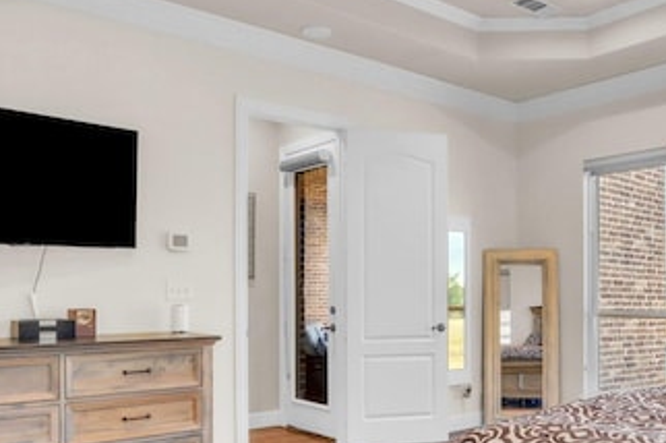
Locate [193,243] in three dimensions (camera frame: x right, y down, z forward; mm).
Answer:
(-828, 144, 4332)

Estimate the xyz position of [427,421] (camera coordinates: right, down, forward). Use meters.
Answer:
(0.71, 1.50, 5.05)

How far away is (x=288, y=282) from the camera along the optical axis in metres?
6.08

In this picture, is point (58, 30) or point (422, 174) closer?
point (58, 30)

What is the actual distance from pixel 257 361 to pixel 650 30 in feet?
13.0

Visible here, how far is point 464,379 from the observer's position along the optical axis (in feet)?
18.3

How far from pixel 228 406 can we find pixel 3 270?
1.50 meters

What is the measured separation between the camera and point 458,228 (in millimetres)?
5694

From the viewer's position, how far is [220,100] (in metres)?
4.54

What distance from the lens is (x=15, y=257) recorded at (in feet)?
12.3

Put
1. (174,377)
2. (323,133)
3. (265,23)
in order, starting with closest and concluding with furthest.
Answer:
(174,377), (265,23), (323,133)

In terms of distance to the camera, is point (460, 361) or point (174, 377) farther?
point (460, 361)

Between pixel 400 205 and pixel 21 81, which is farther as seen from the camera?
pixel 400 205

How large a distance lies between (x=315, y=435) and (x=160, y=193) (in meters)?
2.42

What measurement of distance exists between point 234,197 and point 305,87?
3.18ft

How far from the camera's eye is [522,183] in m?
6.04

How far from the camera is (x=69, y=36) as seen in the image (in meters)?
4.04

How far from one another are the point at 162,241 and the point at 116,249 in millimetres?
285

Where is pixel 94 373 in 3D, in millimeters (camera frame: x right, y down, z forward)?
(-1163, 759, 3523)

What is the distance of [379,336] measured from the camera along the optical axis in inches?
198

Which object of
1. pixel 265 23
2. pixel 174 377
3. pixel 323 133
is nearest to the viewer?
pixel 174 377

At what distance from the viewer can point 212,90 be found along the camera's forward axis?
4.51 meters

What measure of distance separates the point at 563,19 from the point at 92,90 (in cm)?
314
